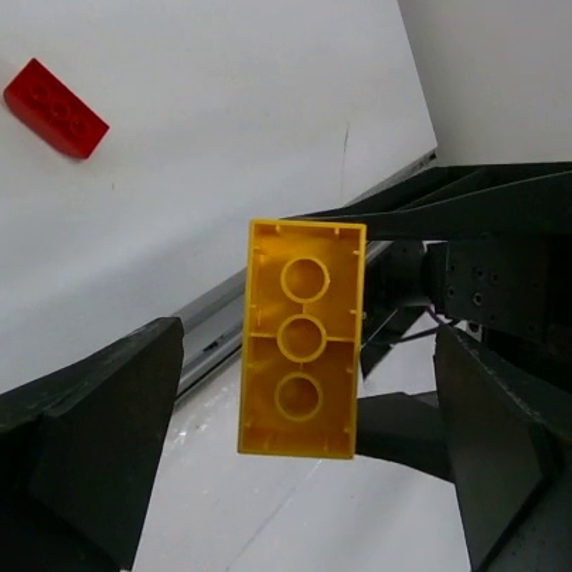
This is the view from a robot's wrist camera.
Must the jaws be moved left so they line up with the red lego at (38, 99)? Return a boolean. True
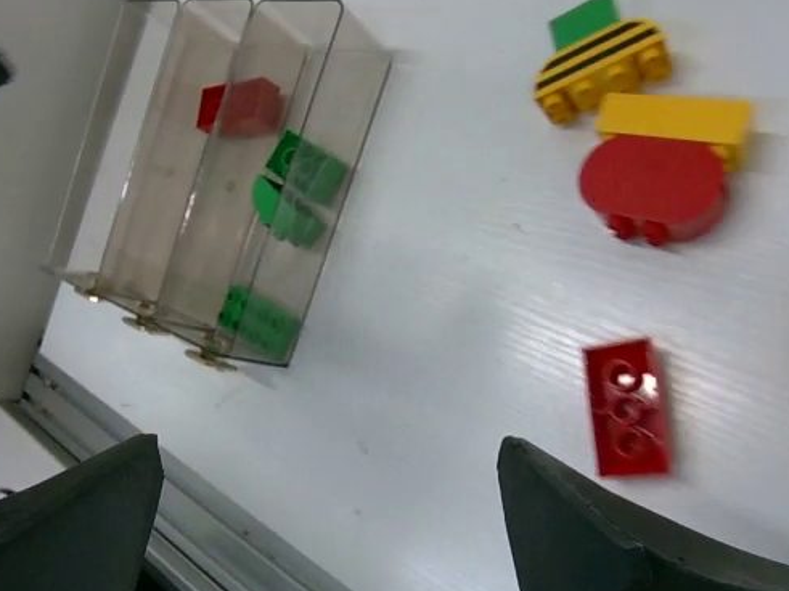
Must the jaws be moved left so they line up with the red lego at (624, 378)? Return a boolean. False
